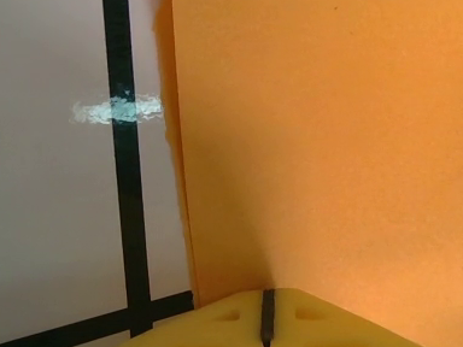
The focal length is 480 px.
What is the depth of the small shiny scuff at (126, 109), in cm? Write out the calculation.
Real size ≈ 1.4 cm
Endpoints: (74, 115), (161, 106)
Apparent size = √((161 − 74)² + (115 − 106)²) = 87 px
Depth = focal length × real size ÷ apparent size = 480 × 1.4 ÷ 87 = 7.7 cm
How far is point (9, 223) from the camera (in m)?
0.069
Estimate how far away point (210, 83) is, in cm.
8.2
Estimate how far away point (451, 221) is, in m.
0.118
